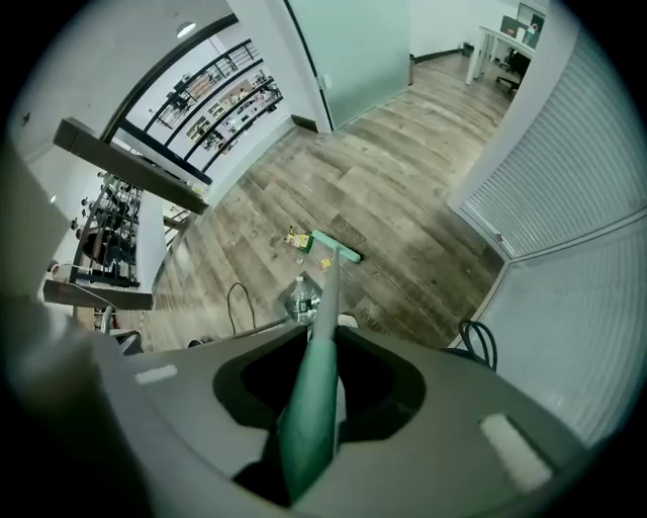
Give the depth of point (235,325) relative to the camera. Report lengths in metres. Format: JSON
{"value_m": 0.805}
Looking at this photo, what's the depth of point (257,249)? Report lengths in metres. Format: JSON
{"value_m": 0.859}
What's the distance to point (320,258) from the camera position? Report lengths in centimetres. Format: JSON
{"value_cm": 74.6}
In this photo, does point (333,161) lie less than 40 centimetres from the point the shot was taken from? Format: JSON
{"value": false}
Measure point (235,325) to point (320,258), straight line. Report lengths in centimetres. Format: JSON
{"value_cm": 67.6}
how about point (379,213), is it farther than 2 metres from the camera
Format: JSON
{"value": false}
